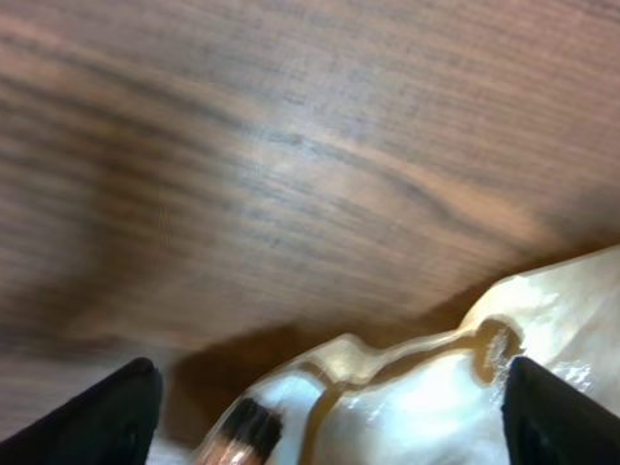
**Question:** Does the surface at (202,207) lie farther from the camera than the surface at (521,315)? (yes/no)
**Answer:** no

**Question:** Find the distance between the surface at (63,127) and the camera. In inches, please. Leave out the unit.
**Answer:** 4.2

**Question:** quick q: the surface at (282,434) under 3.4 inches from the cam? (yes/no)
**Answer:** no

**Question:** So how far away from us is the surface at (217,78) in this picture, in inches? Leave out the unit.
**Answer:** 4.5

**Question:** What distance separates the surface at (282,434) from the surface at (217,78), in inches? Leave out the unit.
**Answer:** 3.8

**Question:** how far apart the surface at (63,127) and the surface at (521,315)
In inches, please. Leave out the unit.
**Answer:** 5.7

